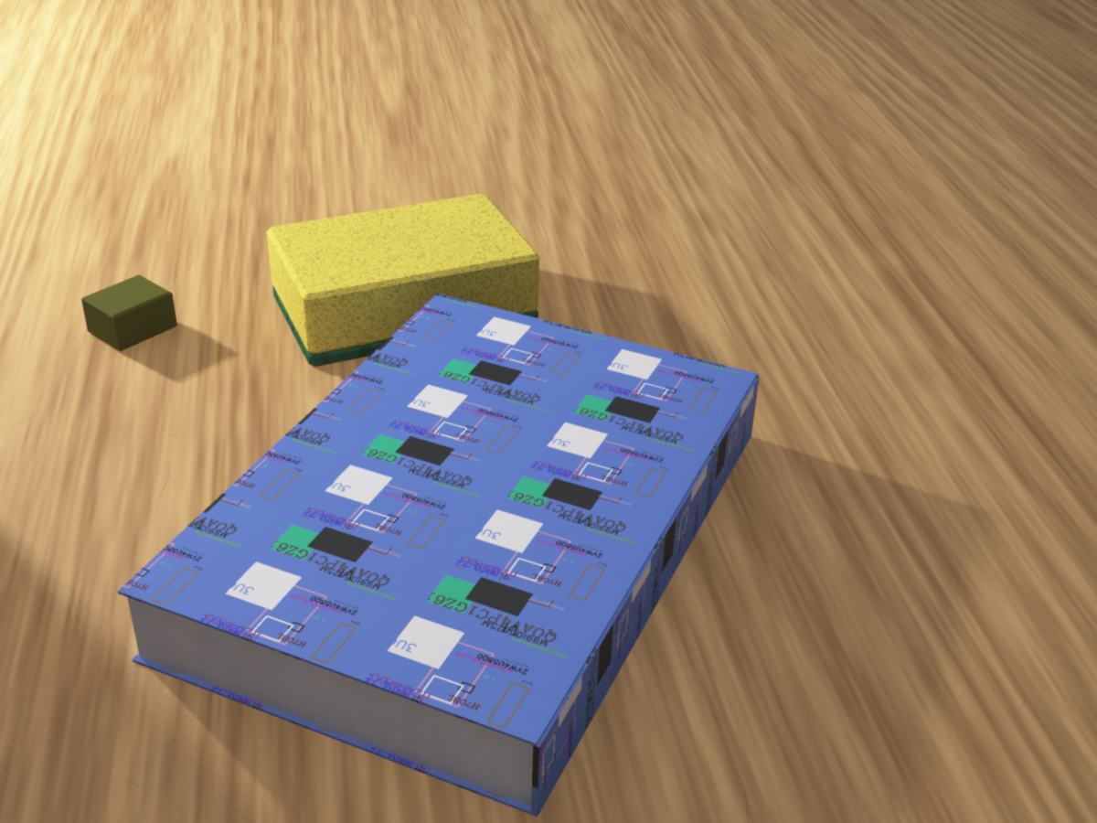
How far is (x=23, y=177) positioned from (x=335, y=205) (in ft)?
0.586

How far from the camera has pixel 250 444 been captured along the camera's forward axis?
536mm

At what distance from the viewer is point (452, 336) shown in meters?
0.551

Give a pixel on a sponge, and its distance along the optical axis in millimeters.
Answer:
[395,272], 584 millimeters

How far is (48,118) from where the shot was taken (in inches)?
31.82

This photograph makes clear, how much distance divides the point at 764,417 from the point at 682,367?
0.165 feet

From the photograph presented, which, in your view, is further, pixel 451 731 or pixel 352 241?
pixel 352 241

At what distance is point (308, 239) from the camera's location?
60.7 centimetres

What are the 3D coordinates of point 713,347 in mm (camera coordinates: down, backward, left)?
(-29, -608, -75)

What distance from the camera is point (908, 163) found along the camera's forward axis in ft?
2.575

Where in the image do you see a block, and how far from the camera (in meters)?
(129, 312), 0.586 meters

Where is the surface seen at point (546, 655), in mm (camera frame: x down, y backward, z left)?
(73, -400, 1)

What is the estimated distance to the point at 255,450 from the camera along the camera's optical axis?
53.3 centimetres

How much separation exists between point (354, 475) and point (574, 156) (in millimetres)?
365

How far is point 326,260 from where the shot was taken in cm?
59.1

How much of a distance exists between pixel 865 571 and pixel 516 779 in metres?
0.164

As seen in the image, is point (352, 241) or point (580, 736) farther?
point (352, 241)

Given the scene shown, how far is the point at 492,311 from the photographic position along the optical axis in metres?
0.568

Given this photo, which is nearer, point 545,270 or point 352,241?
point 352,241
